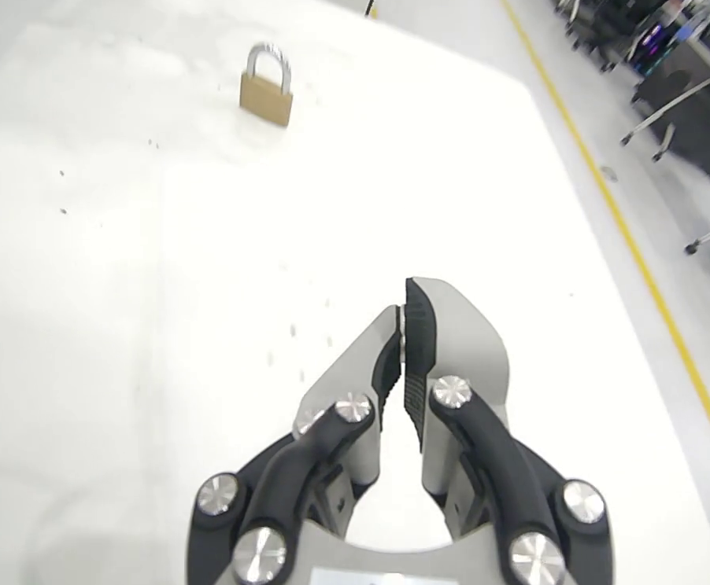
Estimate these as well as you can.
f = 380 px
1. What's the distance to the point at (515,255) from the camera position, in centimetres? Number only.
35.9
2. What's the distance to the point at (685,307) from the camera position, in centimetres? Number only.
176.6
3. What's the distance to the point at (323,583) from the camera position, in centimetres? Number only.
5.9
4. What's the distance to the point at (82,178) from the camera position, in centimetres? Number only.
26.5
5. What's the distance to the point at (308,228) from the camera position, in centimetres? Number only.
29.8
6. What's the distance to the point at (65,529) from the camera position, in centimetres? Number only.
16.7
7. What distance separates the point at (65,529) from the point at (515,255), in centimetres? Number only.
38.0
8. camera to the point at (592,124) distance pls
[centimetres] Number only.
258.4
